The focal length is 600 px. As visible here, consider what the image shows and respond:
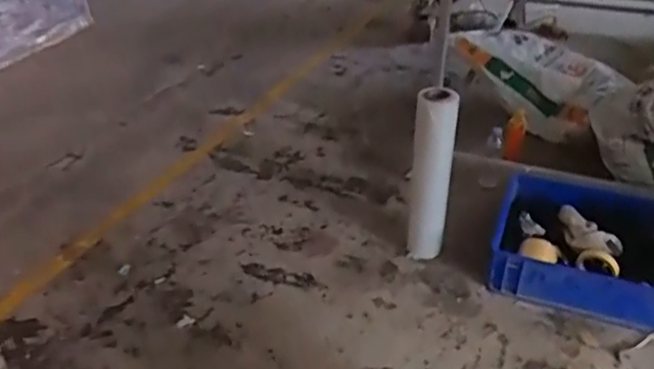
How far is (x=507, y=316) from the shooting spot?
1622mm

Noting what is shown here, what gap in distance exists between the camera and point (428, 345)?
155.8 cm

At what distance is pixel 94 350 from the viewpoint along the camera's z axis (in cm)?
156.5

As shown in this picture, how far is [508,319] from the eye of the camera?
1.614 metres

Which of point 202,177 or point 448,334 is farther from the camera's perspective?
point 202,177

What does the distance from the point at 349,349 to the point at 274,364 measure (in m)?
0.197

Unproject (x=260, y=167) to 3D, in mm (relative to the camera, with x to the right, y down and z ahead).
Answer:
(-264, -66, 2390)

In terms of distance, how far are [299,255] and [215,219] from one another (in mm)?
356

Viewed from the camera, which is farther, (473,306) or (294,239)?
(294,239)

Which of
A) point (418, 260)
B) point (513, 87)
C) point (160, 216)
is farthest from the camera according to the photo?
point (513, 87)

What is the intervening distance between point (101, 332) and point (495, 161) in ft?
4.496

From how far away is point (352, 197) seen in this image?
2070 mm

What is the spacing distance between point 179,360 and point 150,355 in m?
0.094

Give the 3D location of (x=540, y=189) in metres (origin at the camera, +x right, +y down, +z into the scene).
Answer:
(0.681, 0.016, 1.929)

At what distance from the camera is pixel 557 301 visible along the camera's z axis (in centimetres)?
163.6

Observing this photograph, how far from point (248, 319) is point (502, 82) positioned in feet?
4.901

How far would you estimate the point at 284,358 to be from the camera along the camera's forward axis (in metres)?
1.516

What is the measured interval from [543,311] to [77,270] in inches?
52.84

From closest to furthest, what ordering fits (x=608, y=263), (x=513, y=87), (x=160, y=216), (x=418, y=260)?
(x=608, y=263)
(x=418, y=260)
(x=160, y=216)
(x=513, y=87)

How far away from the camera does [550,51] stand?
8.632ft

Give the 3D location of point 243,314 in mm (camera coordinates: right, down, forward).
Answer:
(-229, 355, 1643)

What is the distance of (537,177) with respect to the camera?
6.351 feet

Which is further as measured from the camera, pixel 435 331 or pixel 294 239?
pixel 294 239
